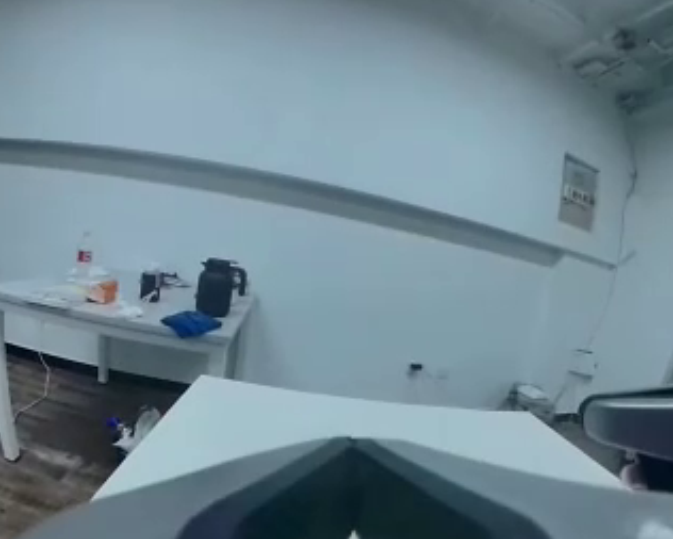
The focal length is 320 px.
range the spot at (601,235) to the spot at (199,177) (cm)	303.1
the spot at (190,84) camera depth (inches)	65.0
